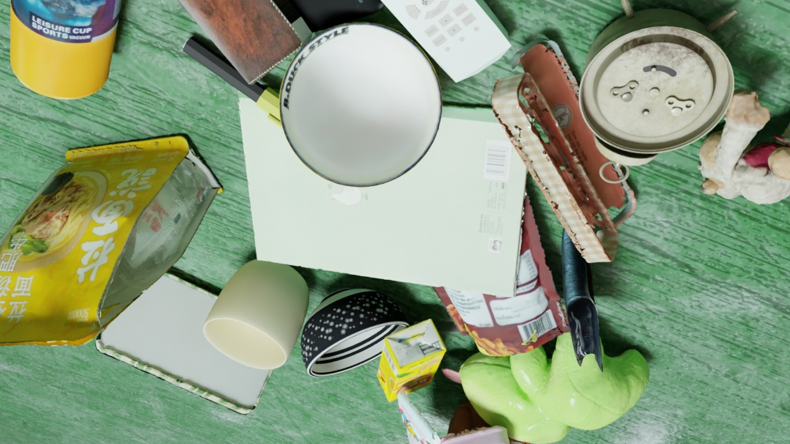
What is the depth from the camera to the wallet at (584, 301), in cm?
60.5
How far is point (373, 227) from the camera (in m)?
0.588
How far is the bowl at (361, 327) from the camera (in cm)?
73.9
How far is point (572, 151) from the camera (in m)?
0.486
